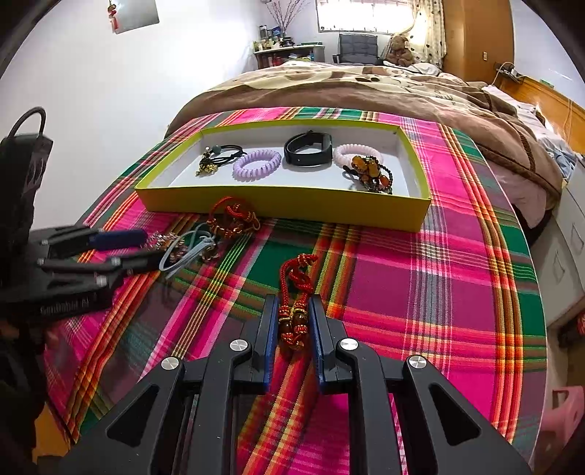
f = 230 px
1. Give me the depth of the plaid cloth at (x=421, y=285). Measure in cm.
Approx. 13 cm.
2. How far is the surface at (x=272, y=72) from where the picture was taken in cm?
Approx. 91 cm.
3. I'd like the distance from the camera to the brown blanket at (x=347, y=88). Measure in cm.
Approx. 68 cm.
